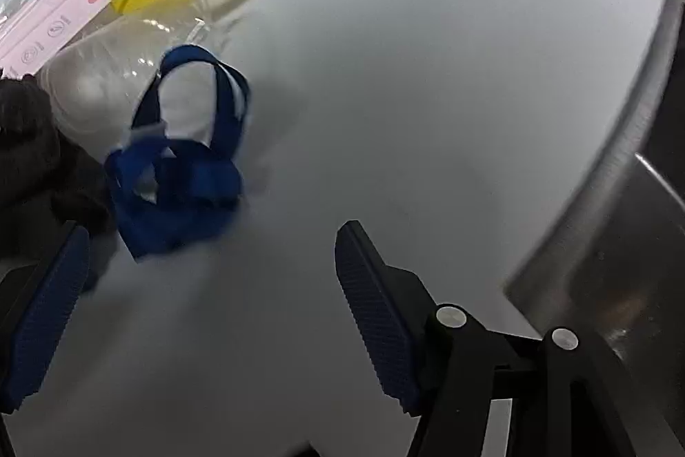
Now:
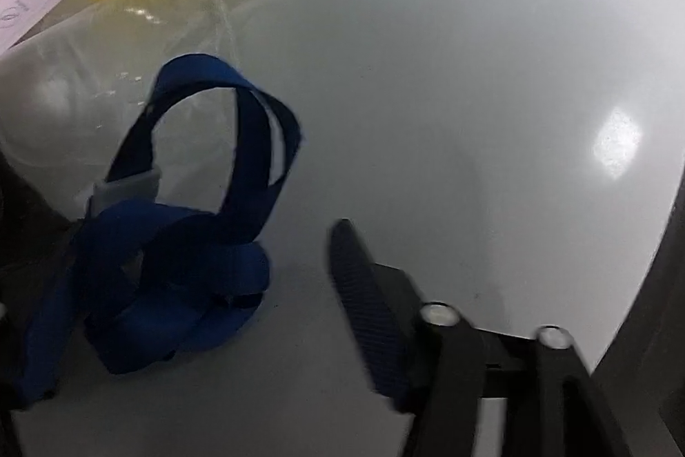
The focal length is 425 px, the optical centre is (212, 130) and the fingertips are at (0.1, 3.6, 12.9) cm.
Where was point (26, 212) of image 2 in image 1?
[74, 160]
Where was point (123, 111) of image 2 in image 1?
[141, 87]
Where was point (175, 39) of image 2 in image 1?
[179, 41]
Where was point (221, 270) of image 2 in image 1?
[207, 181]
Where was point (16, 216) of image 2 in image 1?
[68, 162]
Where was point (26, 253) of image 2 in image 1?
[75, 185]
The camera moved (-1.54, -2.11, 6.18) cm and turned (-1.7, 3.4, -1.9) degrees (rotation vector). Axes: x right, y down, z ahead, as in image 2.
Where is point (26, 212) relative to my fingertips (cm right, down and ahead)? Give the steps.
Match in image 1: (74, 160)
Lens distortion: too large to triangulate
Depth ≈ 13.2 cm
Right of the camera ≈ -6.3 cm
Down from the camera ≈ 2.8 cm
From the fingertips = (right, down, depth) - fingertips = (-6.3, 2.8, 13.2) - (0.1, 3.6, 12.9) = (-6.4, -0.8, 0.3) cm
Would the fingertips close on that exact spot? no
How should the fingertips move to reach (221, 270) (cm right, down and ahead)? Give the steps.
Match in image 1: (207, 181)
Lens distortion: small
Without the rotation = (207, 181) rotated by (1.7, -3.4, 1.9) degrees = (180, 168)
Parallax in y = 168 - 270 = -102 px
Pixels from centre = 168 - 130 = 38 px
Depth = (focal length · move down - pixels from centre · move ahead) / parallax = (425 · (-2.11) - 38 · 6.18) / (-102) = (-896.75 - 234.84) / (-102) = -1131.59 / (-102) = 11.1 cm
Right of the camera ≈ 0.3 cm
Down from the camera ≈ 3.8 cm
From the fingertips = (right, down, depth) - fingertips = (0.3, 3.8, 11.1) - (0.1, 3.6, 12.9) = (0.2, 0.2, -1.8) cm
Would the fingertips close on that exact spot? yes
